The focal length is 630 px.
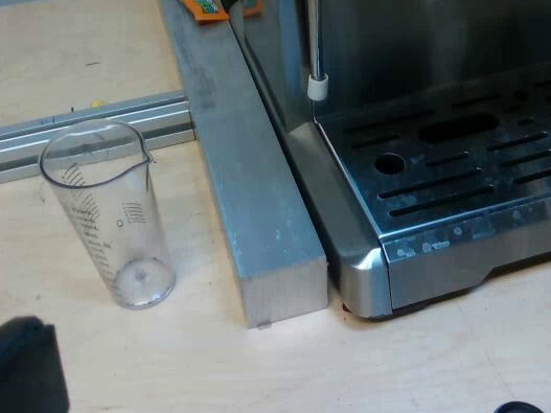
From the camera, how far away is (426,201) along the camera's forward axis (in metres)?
0.362

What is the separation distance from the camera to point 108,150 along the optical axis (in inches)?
13.74

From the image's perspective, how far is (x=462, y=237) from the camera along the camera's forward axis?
34.8 centimetres

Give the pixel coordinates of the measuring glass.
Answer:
[108, 213]

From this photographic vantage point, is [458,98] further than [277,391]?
Yes

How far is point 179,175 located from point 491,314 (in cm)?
23.8

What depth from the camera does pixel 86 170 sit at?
1.151 feet

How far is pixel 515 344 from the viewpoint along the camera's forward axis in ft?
1.172

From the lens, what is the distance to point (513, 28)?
0.419 metres

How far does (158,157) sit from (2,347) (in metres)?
0.390

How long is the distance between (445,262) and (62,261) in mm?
245

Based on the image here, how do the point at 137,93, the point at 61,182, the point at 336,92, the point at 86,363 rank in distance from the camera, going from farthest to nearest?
1. the point at 137,93
2. the point at 336,92
3. the point at 86,363
4. the point at 61,182

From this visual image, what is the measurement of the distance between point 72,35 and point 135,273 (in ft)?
1.089

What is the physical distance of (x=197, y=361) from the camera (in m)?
0.364

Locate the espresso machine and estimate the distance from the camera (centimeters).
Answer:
(429,9), 39.1 centimeters

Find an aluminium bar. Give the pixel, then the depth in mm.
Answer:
(240, 156), 407 mm

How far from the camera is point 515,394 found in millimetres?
337

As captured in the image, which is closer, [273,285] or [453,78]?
[273,285]

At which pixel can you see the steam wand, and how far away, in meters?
(316,30), 0.370 meters

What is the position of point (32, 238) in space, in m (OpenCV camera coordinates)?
(-0.164, 0.022, 0.439)

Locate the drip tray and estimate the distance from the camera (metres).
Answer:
(481, 166), 0.379 metres

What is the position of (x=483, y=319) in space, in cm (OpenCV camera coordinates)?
(12.2, 6.7, 37.0)

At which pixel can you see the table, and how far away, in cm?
(220, 386), 35.2 cm
